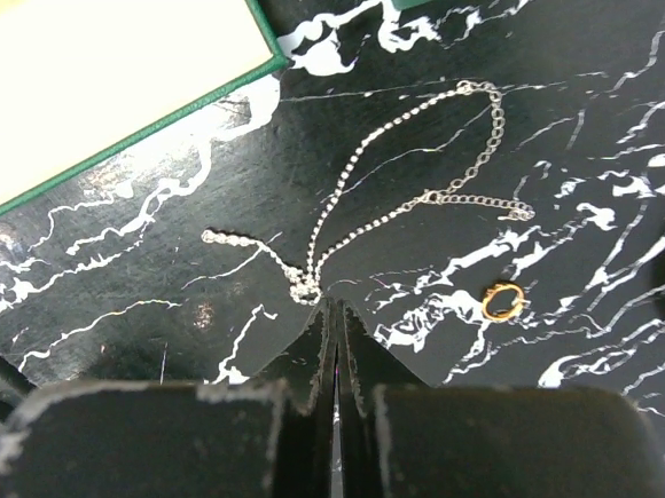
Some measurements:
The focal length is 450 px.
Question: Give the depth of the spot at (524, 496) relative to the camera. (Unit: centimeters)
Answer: 2.9

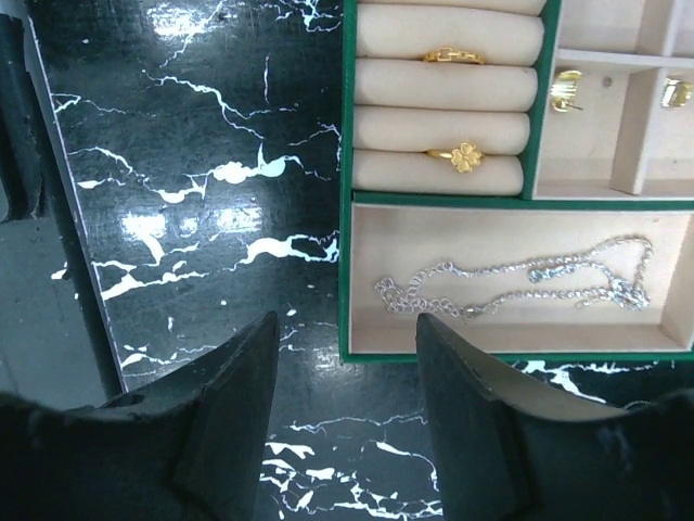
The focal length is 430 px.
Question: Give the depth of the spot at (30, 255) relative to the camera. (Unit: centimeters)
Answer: 17.4

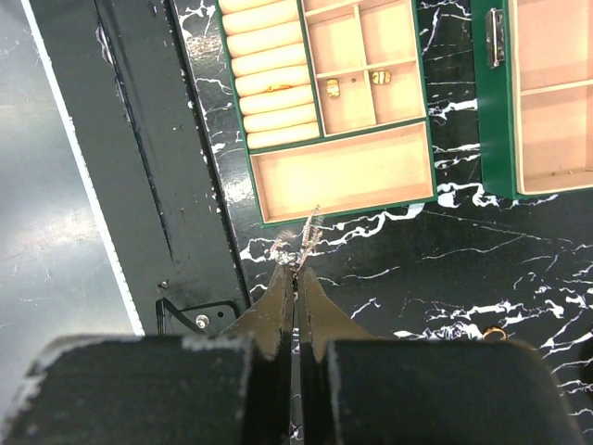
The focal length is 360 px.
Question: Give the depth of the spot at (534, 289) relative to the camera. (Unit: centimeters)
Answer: 33.6

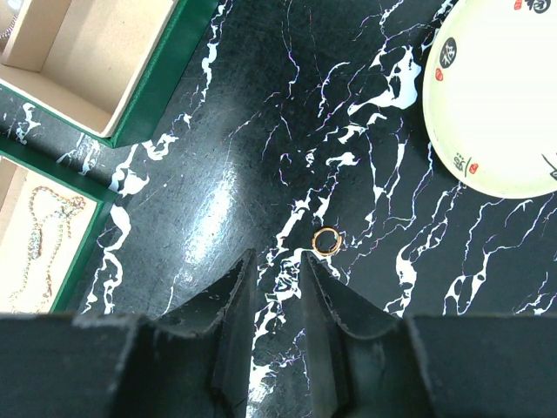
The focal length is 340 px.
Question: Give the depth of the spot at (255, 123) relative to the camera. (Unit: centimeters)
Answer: 23.3

